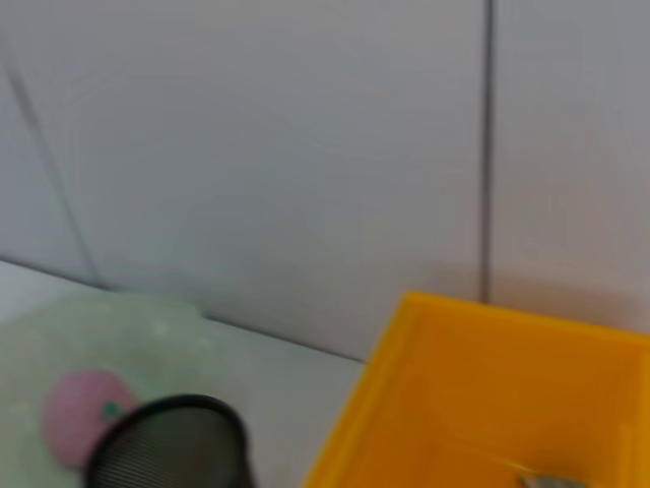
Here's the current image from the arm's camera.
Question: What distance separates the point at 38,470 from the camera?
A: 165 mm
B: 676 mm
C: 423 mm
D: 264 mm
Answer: C

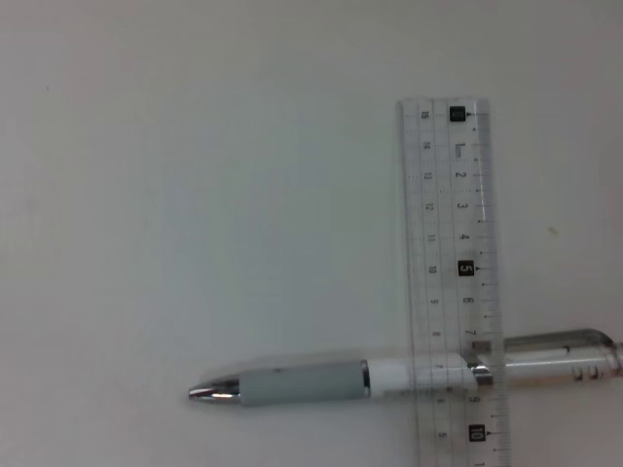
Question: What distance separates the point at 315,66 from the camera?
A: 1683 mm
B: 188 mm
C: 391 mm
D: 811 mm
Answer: B

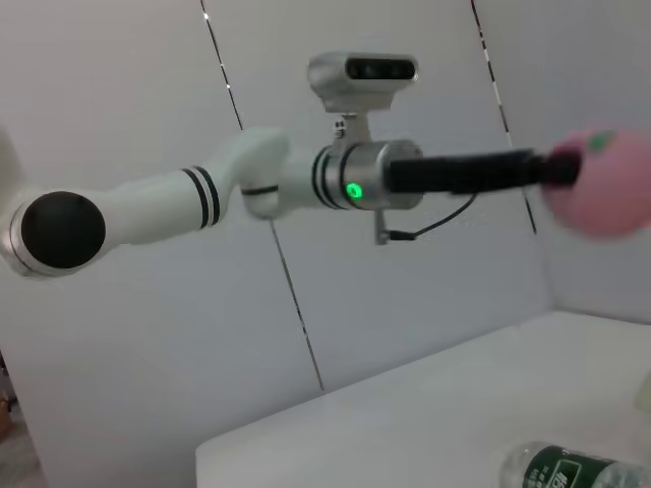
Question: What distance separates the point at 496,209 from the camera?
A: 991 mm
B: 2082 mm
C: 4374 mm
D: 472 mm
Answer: A

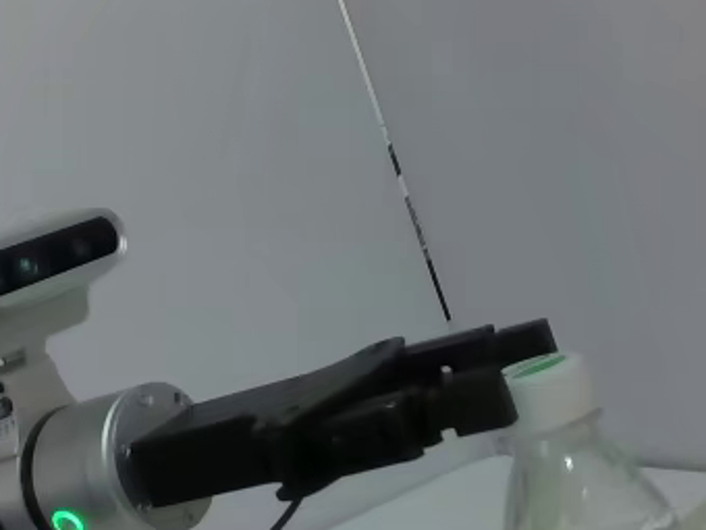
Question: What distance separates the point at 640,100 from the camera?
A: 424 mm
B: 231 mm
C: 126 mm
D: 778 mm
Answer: D

